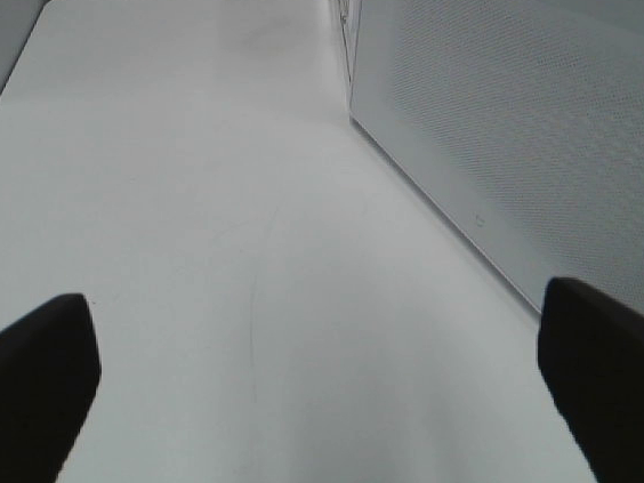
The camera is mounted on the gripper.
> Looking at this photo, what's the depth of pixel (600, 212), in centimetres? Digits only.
33.0
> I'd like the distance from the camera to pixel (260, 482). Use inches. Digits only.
13.5
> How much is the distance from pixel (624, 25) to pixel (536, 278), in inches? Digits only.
7.5
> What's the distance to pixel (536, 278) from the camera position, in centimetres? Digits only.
40.9
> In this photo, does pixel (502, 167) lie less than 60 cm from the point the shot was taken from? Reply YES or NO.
YES
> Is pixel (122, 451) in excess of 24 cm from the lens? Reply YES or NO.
YES
